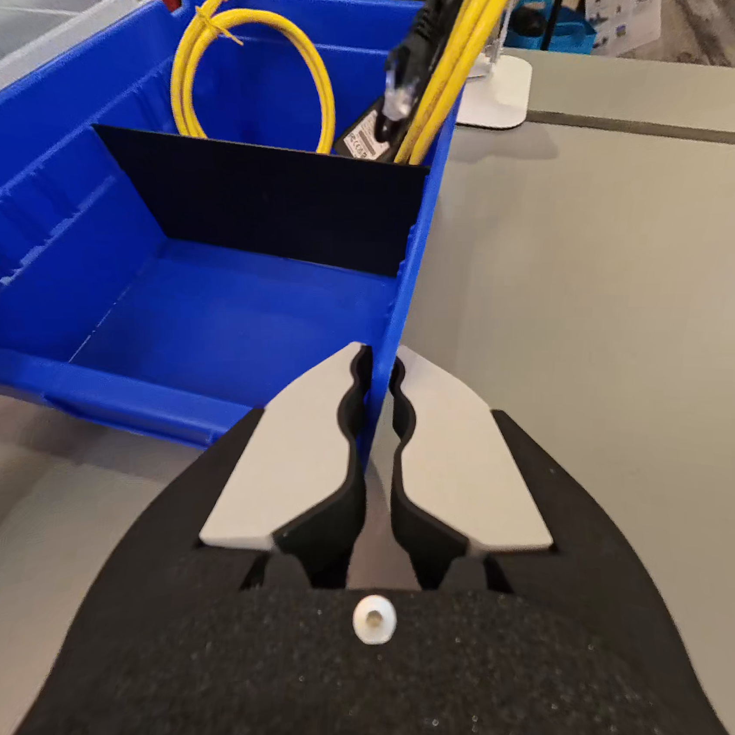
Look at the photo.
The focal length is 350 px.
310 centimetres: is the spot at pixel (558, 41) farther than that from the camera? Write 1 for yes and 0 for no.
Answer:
0
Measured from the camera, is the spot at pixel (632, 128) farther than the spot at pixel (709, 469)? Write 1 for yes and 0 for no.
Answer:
1
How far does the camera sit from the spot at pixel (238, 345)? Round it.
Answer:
22 centimetres
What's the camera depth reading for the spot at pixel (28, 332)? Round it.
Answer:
19 centimetres
